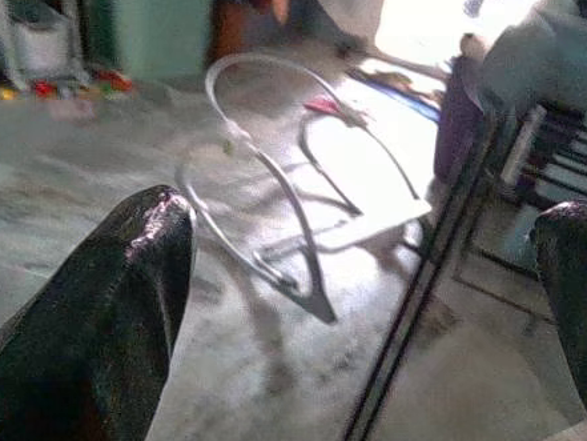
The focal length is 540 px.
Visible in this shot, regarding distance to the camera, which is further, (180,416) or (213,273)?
(213,273)

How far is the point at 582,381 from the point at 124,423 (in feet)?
0.229

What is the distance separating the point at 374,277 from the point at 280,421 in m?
0.468

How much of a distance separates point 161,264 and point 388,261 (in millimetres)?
1338

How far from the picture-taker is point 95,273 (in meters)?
0.072

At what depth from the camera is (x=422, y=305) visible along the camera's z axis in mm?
798

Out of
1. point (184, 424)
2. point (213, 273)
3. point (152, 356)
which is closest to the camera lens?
point (152, 356)

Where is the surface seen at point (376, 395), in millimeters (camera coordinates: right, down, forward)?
(128, 269, 839)

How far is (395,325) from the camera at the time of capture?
0.811 meters

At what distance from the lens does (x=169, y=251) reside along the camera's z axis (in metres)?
0.087

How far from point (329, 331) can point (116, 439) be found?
1127 mm

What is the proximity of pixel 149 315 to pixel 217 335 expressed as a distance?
1071mm

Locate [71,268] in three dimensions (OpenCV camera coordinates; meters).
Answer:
(-0.030, 0.006, 0.075)

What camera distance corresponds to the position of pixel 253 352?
1098 millimetres

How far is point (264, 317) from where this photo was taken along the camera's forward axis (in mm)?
1176

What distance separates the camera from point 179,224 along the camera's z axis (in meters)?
0.094

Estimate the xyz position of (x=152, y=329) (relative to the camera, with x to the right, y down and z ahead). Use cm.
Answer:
(-2.0, 1.6, 7.9)

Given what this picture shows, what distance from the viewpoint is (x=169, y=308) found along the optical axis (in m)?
0.086

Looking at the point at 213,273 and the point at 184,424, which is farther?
the point at 213,273

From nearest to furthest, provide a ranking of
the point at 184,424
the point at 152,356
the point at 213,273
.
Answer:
the point at 152,356, the point at 184,424, the point at 213,273

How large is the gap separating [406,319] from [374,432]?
0.303 m

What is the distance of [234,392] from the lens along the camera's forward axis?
3.349 ft

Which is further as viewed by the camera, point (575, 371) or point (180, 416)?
point (180, 416)
